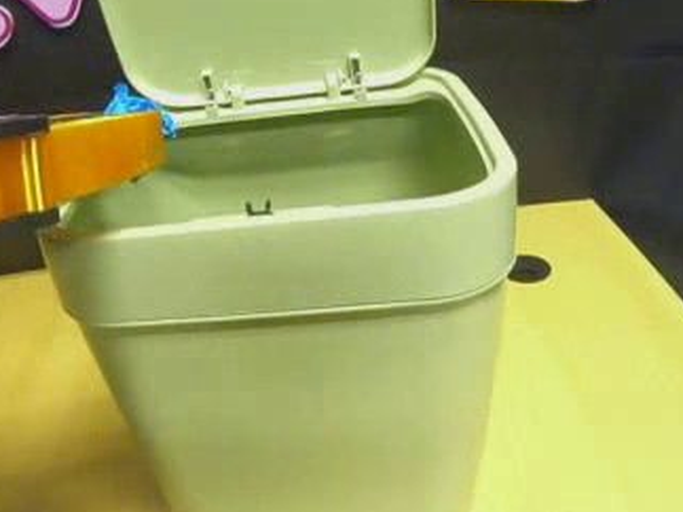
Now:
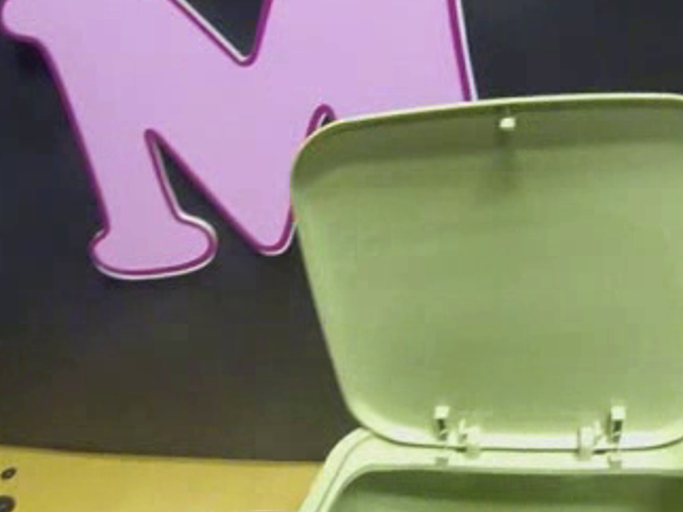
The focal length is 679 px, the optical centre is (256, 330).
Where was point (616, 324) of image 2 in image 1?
out of view
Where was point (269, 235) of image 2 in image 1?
[60, 9]
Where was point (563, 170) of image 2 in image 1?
out of view
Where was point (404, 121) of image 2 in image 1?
out of view
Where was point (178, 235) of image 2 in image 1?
out of view
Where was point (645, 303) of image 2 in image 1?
out of view
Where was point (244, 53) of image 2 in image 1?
out of view
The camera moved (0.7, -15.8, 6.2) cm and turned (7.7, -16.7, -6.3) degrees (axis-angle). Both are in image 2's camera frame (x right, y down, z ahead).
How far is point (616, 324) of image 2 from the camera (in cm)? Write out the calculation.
Same point in image 1: out of view, so can't triangulate
Depth by eye: about 25.9 cm
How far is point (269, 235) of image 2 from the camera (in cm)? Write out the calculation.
Same point in image 1: (60, 9)
Lens distortion: too large to triangulate
Depth by eye: about 50.7 cm
